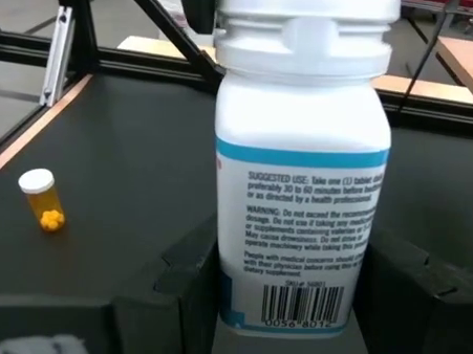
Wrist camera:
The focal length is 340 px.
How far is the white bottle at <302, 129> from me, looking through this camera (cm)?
6.8 cm
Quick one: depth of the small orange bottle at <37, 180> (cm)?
30.0 cm
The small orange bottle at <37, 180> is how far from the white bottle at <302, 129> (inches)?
12.1 in
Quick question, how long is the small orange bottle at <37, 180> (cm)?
6.4 cm
